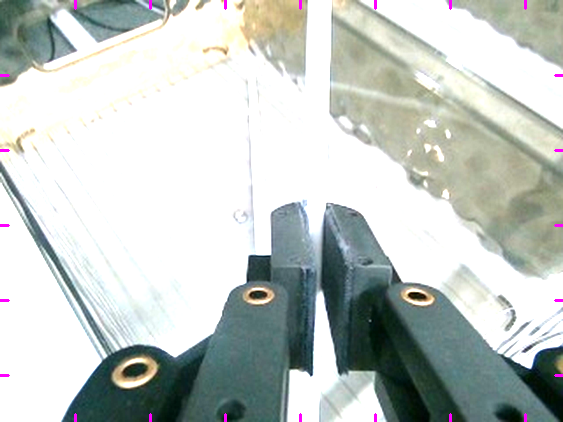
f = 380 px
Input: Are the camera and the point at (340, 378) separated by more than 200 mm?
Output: no
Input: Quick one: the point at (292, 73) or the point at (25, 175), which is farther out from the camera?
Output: point at (292, 73)
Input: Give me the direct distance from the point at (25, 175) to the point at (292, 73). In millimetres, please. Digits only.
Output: 170
